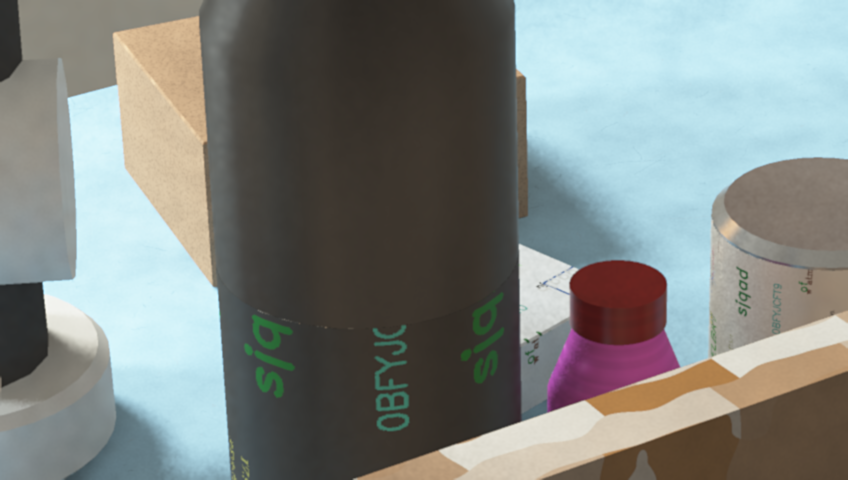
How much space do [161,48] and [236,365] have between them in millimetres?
375

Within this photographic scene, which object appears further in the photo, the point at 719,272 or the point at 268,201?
the point at 719,272

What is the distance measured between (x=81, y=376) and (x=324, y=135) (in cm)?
27.1

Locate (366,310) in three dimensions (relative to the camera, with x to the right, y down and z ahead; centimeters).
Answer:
(-1.6, 1.9, 81.5)

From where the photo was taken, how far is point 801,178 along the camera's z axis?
98.7 centimetres

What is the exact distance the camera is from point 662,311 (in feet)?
2.95

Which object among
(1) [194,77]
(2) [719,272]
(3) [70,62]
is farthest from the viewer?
(3) [70,62]

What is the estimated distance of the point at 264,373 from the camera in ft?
2.75

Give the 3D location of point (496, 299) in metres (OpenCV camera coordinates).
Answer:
(0.021, 0.017, 0.837)

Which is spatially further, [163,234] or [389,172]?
[163,234]

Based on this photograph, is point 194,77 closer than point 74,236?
No

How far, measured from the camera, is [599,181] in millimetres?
1227

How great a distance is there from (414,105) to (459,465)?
216 mm

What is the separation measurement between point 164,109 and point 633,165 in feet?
0.67

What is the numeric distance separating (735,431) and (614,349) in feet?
0.96

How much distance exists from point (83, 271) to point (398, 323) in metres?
0.38

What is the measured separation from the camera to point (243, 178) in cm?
81.1

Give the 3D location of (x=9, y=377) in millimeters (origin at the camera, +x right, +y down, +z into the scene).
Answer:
(-144, 48, 1029)

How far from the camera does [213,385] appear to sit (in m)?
1.09

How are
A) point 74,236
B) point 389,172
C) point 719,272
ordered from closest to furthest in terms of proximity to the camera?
point 389,172 → point 719,272 → point 74,236

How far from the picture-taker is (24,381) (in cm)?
103.1

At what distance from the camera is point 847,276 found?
942 mm

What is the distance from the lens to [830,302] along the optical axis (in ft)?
3.11
